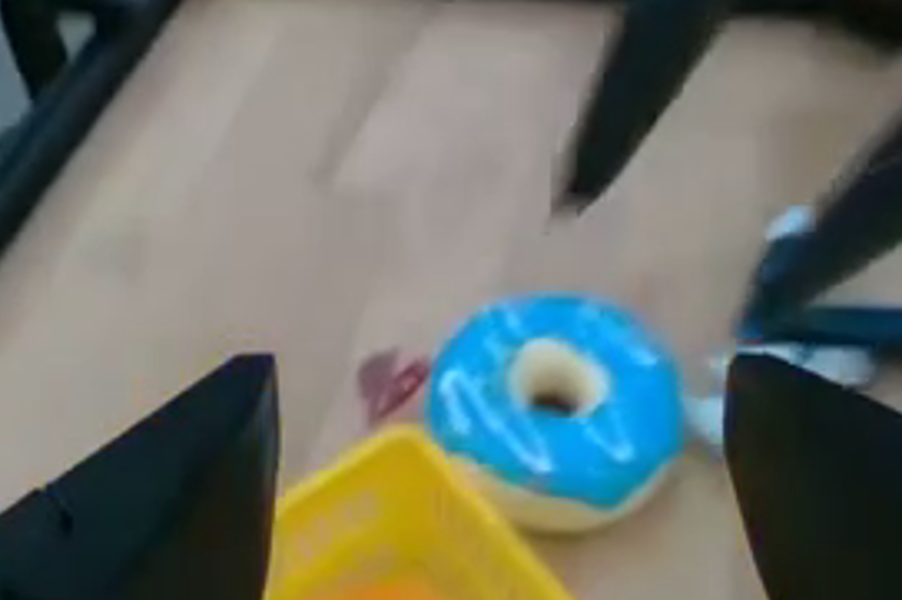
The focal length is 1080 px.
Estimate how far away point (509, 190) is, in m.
0.453
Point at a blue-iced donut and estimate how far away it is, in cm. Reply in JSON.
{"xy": [558, 409], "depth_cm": 35.3}
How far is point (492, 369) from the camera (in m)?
0.350
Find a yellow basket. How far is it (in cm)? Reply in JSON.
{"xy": [386, 518], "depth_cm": 30.9}
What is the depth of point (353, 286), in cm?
42.1
